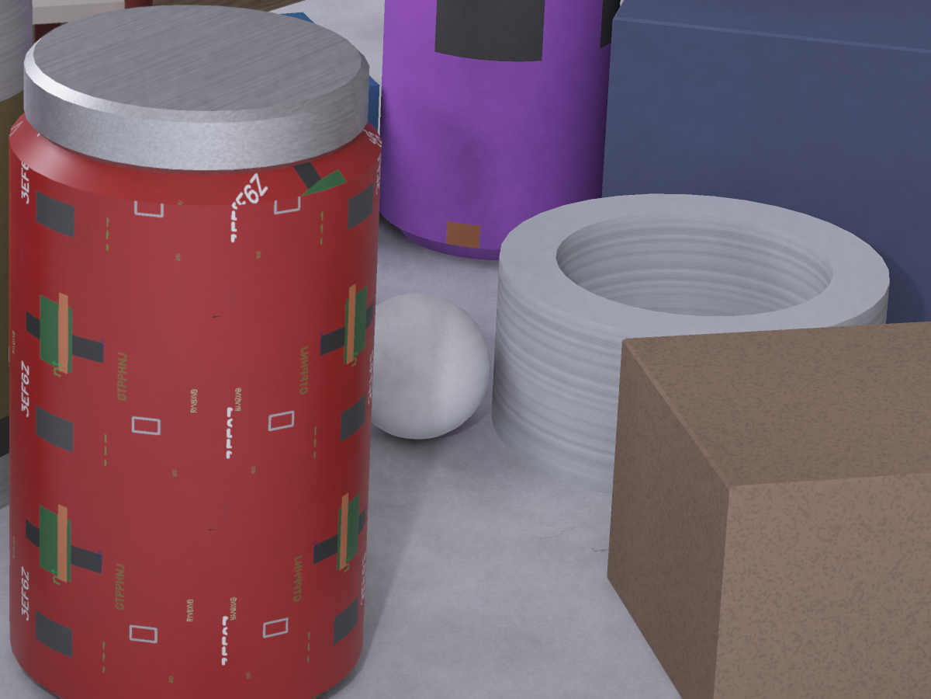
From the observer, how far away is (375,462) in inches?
41.91

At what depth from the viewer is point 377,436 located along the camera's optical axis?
3.544ft

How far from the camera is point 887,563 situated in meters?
0.917

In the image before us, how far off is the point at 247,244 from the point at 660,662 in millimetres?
165

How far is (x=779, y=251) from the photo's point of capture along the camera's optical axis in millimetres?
1107

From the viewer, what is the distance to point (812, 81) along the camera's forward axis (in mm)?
1123

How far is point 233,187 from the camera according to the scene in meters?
0.867

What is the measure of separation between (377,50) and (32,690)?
49.1cm

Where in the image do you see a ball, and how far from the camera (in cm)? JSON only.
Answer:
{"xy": [426, 366], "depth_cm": 105.6}

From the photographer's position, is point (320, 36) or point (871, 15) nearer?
point (320, 36)

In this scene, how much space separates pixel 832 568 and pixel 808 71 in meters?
0.246

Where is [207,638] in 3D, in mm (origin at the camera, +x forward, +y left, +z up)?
(906, 59, -66)

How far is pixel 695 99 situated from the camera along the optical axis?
1.133 meters

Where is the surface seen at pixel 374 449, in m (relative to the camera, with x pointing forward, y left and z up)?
(1.073, 0.025, -0.027)

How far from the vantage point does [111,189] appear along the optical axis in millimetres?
867

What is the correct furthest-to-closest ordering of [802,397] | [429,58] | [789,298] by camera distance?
[429,58] → [789,298] → [802,397]

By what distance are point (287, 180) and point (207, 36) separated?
0.178 feet

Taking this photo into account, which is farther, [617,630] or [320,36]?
[617,630]
